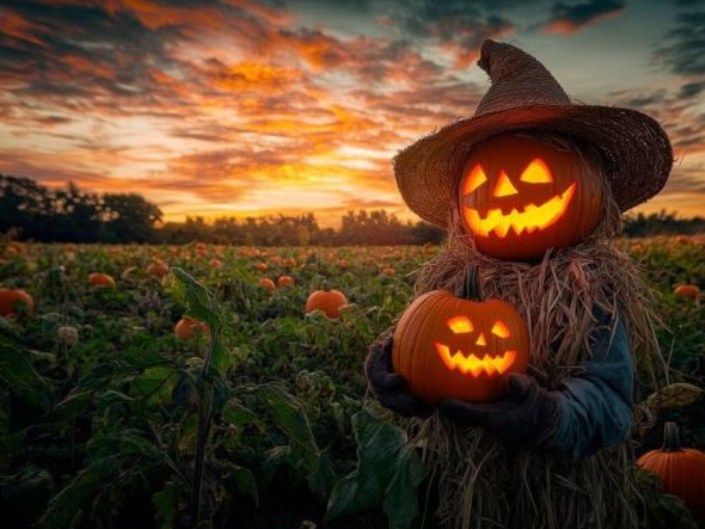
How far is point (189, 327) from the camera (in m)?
4.561
